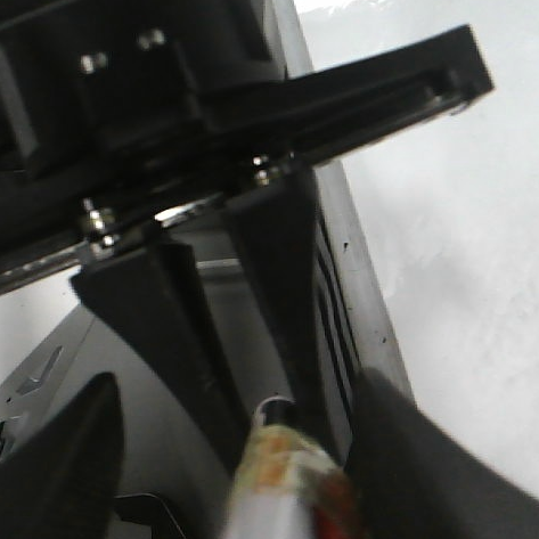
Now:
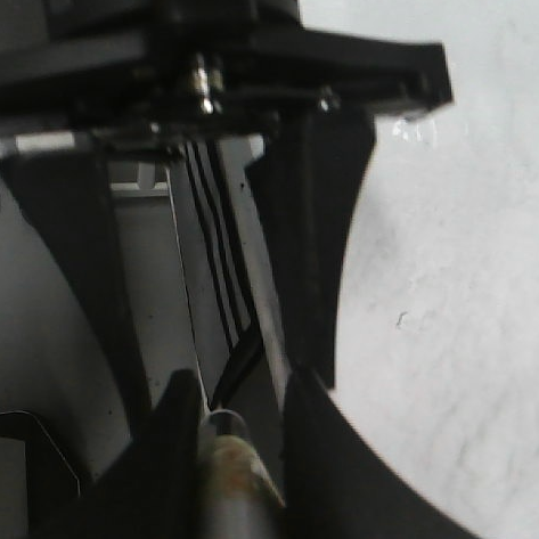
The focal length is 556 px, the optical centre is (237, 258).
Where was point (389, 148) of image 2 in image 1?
[515, 187]
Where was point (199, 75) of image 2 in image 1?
moved
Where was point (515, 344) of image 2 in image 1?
out of view
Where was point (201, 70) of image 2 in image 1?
moved
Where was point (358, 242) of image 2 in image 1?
[486, 300]
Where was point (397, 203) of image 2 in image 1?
[532, 251]
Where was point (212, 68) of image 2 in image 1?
moved
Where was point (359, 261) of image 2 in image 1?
[489, 324]
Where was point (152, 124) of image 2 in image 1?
moved
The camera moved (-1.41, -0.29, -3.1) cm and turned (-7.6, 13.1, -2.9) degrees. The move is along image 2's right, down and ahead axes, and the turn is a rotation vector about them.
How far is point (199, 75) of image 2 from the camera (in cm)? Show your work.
Match in image 1: it moved, so can't triangulate
Depth: about 13.7 cm
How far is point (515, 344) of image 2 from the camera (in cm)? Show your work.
Match in image 1: out of view, so can't triangulate
Depth: about 23.6 cm
